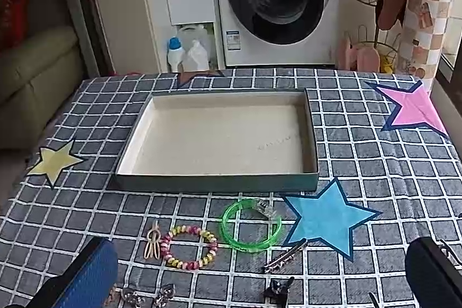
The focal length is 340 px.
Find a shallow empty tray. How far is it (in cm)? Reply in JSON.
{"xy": [214, 181], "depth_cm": 45.6}
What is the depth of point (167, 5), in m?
1.562
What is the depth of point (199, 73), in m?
0.722
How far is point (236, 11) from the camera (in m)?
1.547
